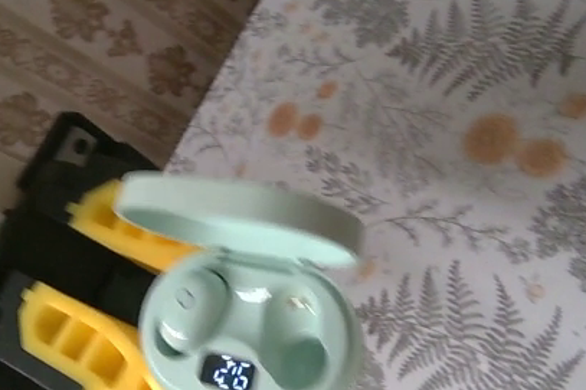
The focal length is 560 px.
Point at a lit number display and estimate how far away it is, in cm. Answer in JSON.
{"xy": [232, 373], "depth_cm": 13.7}
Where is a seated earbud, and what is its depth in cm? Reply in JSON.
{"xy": [187, 305], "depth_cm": 14.4}
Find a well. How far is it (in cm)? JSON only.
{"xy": [300, 336], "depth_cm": 13.5}
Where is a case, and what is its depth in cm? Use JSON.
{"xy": [323, 376], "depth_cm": 13.0}
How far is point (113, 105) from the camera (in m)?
0.704
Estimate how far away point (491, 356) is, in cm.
35.4
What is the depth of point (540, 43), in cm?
40.0
